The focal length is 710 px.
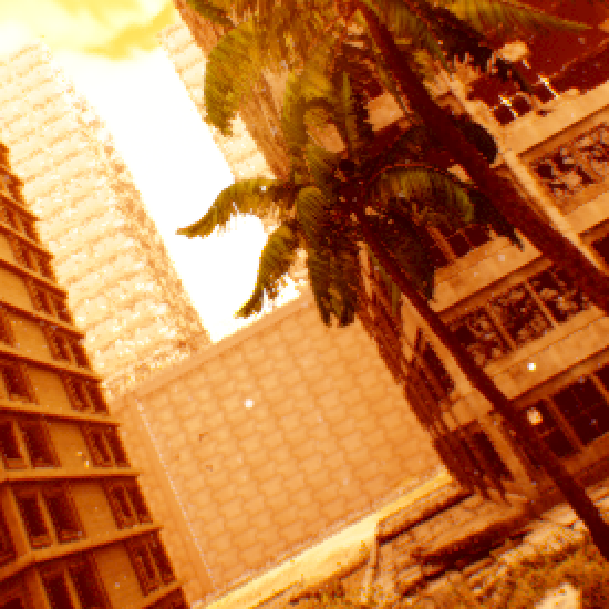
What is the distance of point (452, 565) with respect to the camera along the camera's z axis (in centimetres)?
2038

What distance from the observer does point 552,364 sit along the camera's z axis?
2101cm

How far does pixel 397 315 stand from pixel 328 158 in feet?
56.5

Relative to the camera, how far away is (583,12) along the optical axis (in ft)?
102

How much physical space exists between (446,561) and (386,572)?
4.56 m

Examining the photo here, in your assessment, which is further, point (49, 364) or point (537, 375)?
point (49, 364)

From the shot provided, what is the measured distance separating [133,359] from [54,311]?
37.3m

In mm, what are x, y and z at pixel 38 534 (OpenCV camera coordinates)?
(-10660, 8869, 28941)

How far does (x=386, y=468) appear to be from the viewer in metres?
64.8

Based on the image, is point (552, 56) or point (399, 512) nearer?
point (552, 56)

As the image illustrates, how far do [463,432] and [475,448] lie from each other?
587 millimetres

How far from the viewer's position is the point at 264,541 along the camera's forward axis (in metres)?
64.6

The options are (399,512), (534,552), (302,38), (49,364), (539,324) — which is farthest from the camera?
(399,512)

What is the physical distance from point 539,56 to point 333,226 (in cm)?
2600

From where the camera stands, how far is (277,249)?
1127 centimetres

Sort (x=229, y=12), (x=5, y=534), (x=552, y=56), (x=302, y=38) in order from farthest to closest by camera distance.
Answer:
1. (x=552, y=56)
2. (x=5, y=534)
3. (x=302, y=38)
4. (x=229, y=12)

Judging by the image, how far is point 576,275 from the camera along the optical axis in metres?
9.15

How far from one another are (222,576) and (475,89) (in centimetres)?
4810

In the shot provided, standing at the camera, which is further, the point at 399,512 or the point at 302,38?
the point at 399,512

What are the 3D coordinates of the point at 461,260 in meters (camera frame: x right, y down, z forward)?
(4.65, -1.51, 21.96)

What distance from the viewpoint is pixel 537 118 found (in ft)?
74.1

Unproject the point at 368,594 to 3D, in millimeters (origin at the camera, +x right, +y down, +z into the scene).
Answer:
(1551, 7421, 20349)

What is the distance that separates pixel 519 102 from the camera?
28290mm
